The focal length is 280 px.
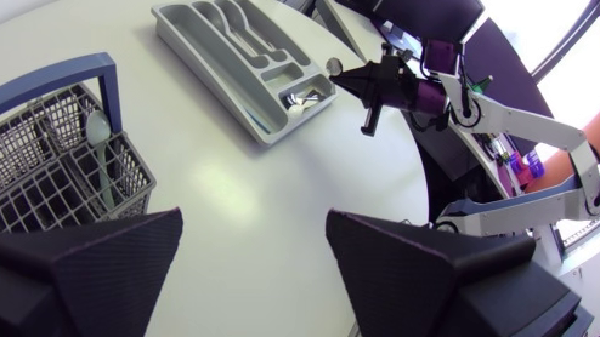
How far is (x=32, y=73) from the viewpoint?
9.6 centimetres

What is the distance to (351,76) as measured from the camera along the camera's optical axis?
42.7 cm

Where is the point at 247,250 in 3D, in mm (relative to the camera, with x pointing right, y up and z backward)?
(-68, -111, -355)

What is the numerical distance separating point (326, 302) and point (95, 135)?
1.209ft

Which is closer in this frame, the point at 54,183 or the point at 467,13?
the point at 54,183

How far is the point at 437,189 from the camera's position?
84.60 inches

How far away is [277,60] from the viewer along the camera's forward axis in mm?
569

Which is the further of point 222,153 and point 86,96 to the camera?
point 222,153

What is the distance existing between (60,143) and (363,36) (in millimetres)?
1136

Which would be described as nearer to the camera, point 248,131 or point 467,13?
point 248,131

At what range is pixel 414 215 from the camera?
605 mm

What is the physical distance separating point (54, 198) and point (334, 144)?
493 mm

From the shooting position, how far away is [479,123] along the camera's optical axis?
362mm

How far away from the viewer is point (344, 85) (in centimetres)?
43.7

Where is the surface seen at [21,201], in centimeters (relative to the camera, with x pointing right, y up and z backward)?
(-21.4, -3.3, -13.1)

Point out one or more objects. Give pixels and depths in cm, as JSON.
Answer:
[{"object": "basket", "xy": [126, 173], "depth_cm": 20.3}]

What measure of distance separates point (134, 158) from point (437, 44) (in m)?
0.426

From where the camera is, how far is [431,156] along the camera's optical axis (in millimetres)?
2250
